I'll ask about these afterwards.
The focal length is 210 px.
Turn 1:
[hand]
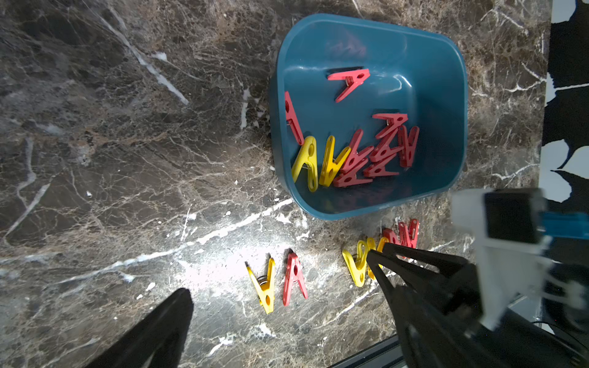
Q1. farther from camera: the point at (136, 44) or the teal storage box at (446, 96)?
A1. the teal storage box at (446, 96)

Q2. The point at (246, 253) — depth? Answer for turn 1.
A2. 0.227 meters

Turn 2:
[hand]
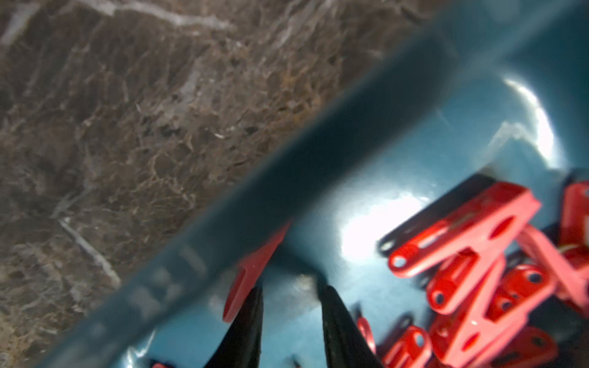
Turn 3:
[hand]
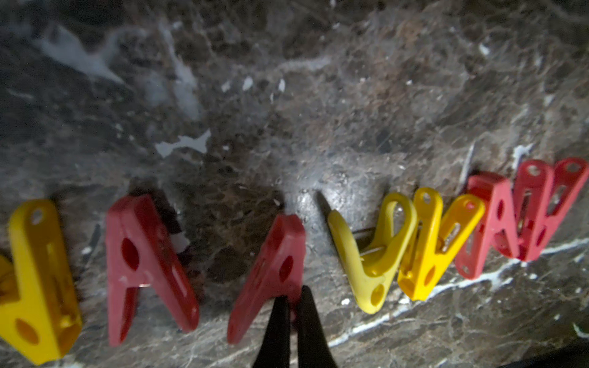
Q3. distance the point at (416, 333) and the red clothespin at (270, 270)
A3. 0.128 meters

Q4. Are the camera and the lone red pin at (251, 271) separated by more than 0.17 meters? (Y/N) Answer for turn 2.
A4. N

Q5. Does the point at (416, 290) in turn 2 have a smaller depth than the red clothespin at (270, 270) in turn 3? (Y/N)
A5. N

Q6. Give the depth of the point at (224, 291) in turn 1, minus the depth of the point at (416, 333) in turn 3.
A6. 0.085 meters

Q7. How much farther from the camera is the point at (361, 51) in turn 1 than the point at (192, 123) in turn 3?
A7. 0.156 meters

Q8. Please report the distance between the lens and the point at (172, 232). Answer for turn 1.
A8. 0.198 meters

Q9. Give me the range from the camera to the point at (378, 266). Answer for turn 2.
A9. 0.094 meters

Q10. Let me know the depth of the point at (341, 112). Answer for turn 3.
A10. 0.080 meters

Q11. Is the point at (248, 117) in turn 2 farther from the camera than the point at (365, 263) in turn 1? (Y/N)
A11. N

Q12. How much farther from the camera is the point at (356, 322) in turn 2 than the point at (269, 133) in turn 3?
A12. 0.024 meters

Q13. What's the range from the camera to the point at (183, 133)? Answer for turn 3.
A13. 0.070 meters

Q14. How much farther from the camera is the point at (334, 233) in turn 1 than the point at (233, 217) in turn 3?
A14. 0.188 meters

